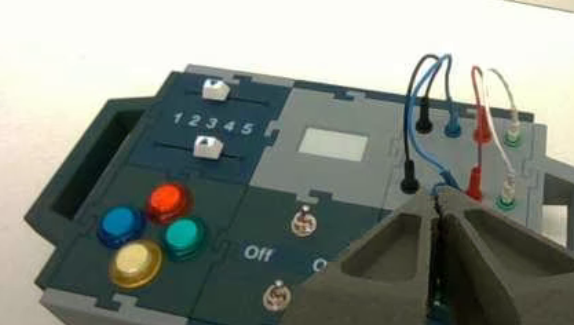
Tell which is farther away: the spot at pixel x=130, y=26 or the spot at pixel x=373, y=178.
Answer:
The spot at pixel x=130, y=26.
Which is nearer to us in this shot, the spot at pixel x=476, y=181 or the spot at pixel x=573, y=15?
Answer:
The spot at pixel x=476, y=181.
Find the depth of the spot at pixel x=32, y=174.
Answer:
Approximately 60.3cm.
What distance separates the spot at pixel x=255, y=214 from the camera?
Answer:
Approximately 42.1cm.
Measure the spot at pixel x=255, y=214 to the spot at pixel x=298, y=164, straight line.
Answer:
Approximately 4.9cm.
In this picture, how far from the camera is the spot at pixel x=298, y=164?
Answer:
Approximately 44.0cm.
